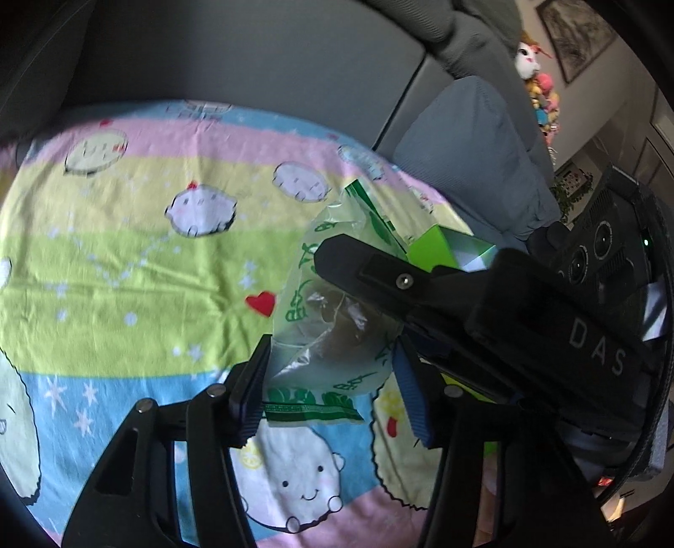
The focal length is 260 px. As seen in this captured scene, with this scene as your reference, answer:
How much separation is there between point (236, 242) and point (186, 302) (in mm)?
76

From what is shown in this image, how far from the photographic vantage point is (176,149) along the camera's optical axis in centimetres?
24.9

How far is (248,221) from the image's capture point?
0.794 feet

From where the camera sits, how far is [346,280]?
3.54 inches

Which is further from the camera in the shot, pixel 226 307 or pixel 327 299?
pixel 226 307

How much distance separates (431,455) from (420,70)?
76.9 cm

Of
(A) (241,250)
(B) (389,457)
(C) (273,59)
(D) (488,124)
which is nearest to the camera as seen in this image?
(B) (389,457)

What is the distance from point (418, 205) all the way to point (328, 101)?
11.79 inches

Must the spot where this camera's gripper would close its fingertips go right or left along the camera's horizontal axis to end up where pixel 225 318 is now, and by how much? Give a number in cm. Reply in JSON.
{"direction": "left", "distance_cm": 8.2}

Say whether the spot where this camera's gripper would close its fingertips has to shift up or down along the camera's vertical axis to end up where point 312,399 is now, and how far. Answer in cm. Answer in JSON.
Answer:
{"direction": "down", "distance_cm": 1.8}

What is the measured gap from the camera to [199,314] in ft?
0.545

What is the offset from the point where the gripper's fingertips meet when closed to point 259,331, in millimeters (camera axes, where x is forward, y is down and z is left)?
(55, 7, 59)

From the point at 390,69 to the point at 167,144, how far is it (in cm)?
51.0

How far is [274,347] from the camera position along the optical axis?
10.3 cm

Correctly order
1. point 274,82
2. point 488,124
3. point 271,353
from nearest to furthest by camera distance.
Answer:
point 271,353, point 274,82, point 488,124

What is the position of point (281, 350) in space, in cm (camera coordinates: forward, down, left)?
(10.0, 3.0, 2.3)

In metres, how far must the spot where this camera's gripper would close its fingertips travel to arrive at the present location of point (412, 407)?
0.057

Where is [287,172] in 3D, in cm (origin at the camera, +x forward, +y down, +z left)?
(32.2, -13.9, 6.8)

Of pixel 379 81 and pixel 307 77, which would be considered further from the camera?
pixel 379 81

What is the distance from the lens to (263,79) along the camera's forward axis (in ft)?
1.234

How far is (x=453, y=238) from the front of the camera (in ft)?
0.999

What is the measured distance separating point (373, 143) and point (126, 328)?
650 millimetres

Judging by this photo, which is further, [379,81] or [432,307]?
[379,81]

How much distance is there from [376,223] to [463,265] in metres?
0.356

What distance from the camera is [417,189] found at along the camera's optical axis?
1.840 ft

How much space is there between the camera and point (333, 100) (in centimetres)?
47.3

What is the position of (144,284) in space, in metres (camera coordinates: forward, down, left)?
(0.155, 0.007, 0.146)
